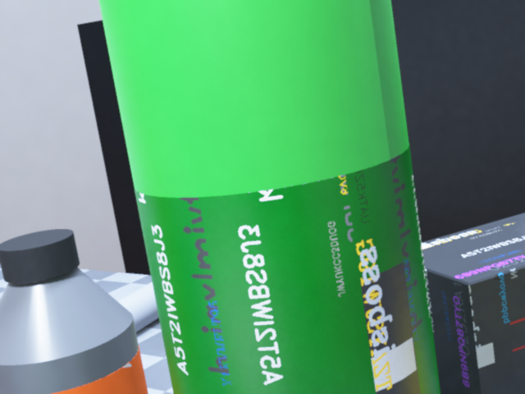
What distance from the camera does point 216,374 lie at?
0.862 ft

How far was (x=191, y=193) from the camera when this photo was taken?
0.25m

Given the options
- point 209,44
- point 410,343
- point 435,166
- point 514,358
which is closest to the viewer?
point 209,44

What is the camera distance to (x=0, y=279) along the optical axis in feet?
2.72

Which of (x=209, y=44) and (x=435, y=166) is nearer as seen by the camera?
(x=209, y=44)

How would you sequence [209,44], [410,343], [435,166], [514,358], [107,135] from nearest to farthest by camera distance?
[209,44] → [410,343] → [514,358] → [435,166] → [107,135]

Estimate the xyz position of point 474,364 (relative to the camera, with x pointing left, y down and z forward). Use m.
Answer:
(-0.090, 0.071, 0.381)

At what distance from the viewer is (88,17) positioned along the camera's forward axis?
3.09 meters

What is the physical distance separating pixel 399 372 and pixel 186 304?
6.6 cm

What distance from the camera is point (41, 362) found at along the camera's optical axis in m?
0.33

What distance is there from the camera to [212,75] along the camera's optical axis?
23.9 centimetres

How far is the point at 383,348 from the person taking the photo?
261 mm

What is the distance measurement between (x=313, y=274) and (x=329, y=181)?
26mm

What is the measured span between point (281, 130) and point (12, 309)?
15.5cm

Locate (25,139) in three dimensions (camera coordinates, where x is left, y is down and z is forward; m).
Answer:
(0.805, -0.196, 3.032)

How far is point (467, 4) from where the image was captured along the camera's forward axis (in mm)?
804

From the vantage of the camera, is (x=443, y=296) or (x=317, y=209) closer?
(x=317, y=209)

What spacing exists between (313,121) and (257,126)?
0.02 meters

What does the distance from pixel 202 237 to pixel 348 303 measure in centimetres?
4.5

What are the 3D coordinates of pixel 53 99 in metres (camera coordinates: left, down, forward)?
(0.715, -0.333, 3.063)

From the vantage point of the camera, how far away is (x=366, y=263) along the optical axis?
25.4 centimetres

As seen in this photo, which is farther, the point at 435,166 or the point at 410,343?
the point at 435,166
